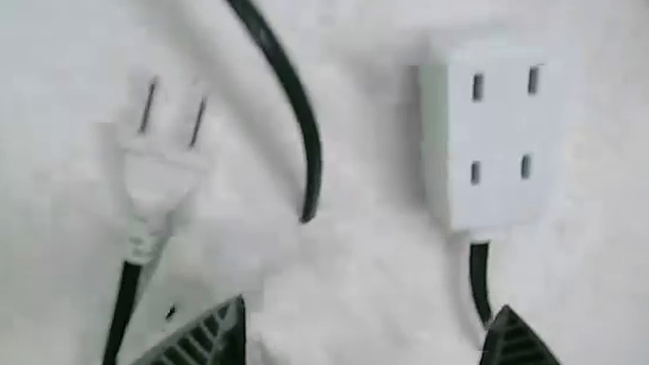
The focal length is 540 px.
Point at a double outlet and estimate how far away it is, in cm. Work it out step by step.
Pixel: (487, 140)
Opposite edges: (492, 38), (492, 230)
Apparent size = 230 − 38 = 192 px
Actual size ≈ 4.7 cm
Depth = focal length × actual size ÷ apparent size = 540 × 4.7 ÷ 192 = 13.2 cm
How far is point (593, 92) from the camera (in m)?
0.132
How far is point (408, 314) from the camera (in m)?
0.166
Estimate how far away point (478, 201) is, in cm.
13.4
